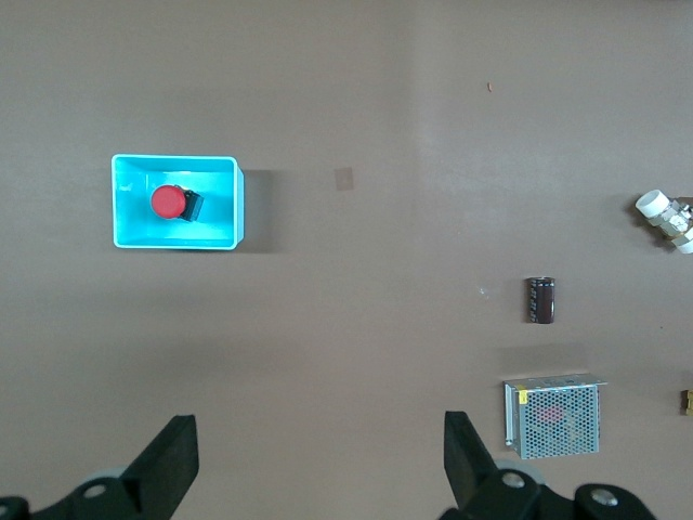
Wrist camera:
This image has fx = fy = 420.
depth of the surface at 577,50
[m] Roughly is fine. Approximately 0.56 meters
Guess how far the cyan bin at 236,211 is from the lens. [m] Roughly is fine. Approximately 0.50 meters
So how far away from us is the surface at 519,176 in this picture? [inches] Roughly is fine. Approximately 22 inches
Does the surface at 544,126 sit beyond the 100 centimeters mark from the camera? No
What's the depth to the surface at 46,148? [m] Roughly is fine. Approximately 0.54 meters
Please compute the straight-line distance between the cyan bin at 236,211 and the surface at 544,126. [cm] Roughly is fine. Approximately 42 centimeters
